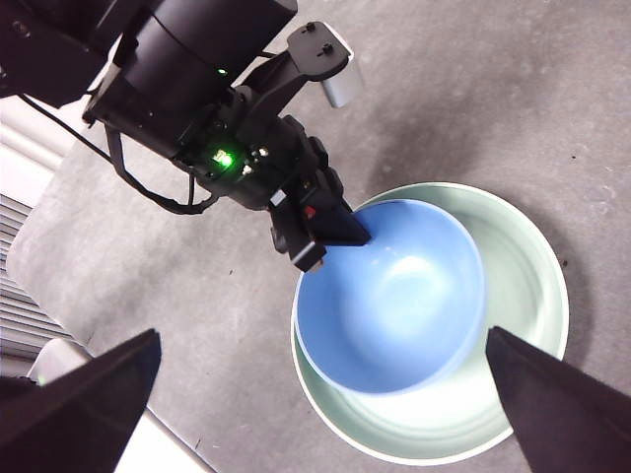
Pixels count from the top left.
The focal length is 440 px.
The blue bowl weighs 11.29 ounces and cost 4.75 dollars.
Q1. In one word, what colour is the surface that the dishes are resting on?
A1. Grey

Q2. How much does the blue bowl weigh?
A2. 11.29 ounces

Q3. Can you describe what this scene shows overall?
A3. A black robotic arm with a small green light reaches in from the upper left, its gripper at the rim of a blue bowl. The bowl sits in a pale green dish on a grey surface. Dark gripper fingers show at the lower left and right edges.

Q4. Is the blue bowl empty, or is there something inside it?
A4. The blue bowl is empty.

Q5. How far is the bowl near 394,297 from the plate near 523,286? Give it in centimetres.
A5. 9.1 cm.

